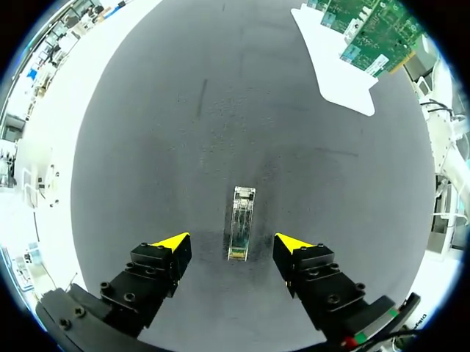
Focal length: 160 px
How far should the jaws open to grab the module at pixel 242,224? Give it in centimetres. 1.6 centimetres
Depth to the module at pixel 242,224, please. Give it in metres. 0.111 metres
